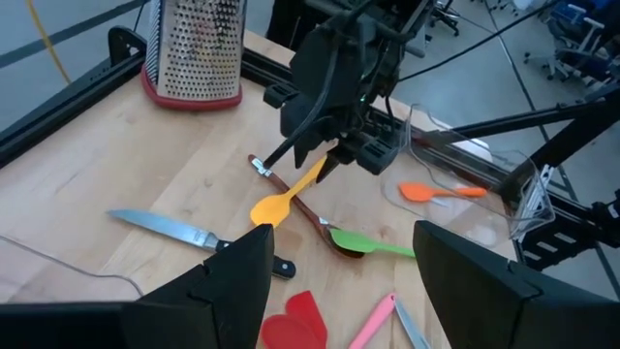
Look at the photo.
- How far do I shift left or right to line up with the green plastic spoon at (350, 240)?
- Right 40 millimetres.
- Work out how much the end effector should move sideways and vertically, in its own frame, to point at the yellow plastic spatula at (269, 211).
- Left 67 millimetres, down 125 millimetres.
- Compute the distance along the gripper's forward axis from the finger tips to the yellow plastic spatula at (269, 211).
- Roughly 271 millimetres.
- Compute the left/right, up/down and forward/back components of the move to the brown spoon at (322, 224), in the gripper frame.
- Right 2 millimetres, down 156 millimetres, forward 295 millimetres.
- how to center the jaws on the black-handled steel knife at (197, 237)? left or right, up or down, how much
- Left 146 millimetres, down 134 millimetres.
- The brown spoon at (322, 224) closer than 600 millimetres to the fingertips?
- Yep.
